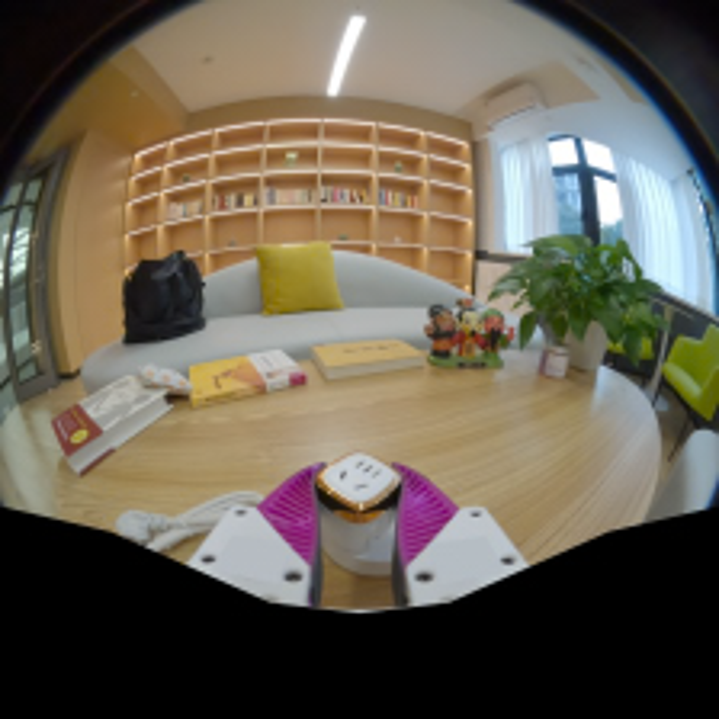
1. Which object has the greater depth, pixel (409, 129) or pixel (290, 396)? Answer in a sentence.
Comparing pixel (290, 396) and pixel (409, 129), the more distant object is pixel (409, 129).
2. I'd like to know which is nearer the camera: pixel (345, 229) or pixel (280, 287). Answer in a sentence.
Out of pixel (345, 229) and pixel (280, 287), closest to the camera is pixel (280, 287).
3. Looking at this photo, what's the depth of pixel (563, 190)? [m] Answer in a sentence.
As far as I can tell, pixel (563, 190) is 2.0 m from the camera.
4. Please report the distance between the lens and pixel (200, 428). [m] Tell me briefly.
Pixel (200, 428) appears at a camera distance of 0.3 m.
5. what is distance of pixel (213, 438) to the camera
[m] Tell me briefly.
The scene depth at pixel (213, 438) is 0.3 m.
